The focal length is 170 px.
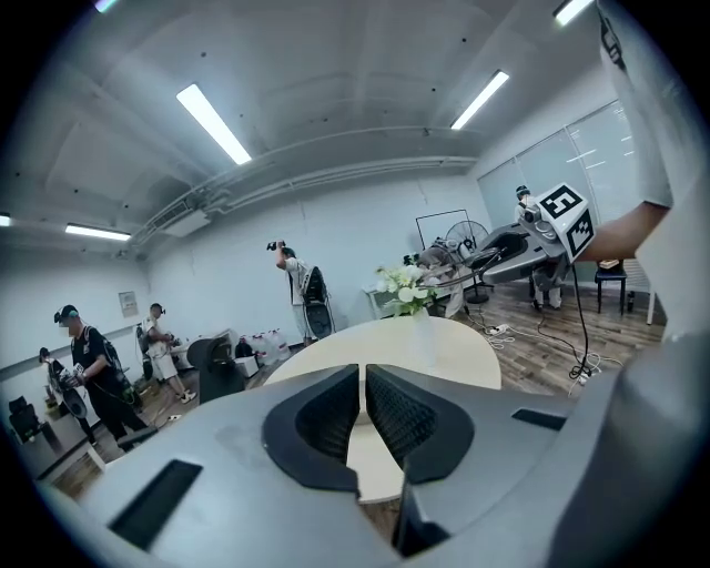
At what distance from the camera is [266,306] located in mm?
2757

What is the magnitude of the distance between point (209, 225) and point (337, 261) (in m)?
2.700

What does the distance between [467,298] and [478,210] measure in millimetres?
2178

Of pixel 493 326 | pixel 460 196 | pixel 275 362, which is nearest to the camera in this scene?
pixel 493 326

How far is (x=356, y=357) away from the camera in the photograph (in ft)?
2.412

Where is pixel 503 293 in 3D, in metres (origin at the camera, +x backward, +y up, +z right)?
(-2.470, -0.184, 2.652)

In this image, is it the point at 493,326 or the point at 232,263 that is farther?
the point at 232,263

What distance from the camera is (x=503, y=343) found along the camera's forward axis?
133.4 centimetres

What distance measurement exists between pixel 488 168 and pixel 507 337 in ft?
11.054

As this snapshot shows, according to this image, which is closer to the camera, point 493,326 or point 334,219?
point 493,326

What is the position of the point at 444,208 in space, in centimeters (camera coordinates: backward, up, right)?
(-310.6, 158.2, 183.0)

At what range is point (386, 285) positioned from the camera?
1.509 ft

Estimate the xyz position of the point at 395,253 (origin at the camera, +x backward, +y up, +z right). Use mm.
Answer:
(-3019, 552, 712)

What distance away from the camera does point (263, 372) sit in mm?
2254

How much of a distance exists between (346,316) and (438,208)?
2.864 m

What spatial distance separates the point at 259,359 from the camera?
247.7 centimetres

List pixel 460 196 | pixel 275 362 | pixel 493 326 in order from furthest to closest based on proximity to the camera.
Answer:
pixel 460 196 > pixel 275 362 > pixel 493 326

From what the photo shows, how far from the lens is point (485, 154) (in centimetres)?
242.7

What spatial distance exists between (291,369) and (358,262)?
7.751 ft

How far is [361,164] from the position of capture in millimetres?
2334

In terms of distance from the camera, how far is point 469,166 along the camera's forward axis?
9.685 ft

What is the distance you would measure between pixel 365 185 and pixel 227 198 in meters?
2.409

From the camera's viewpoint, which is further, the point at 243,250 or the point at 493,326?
the point at 243,250
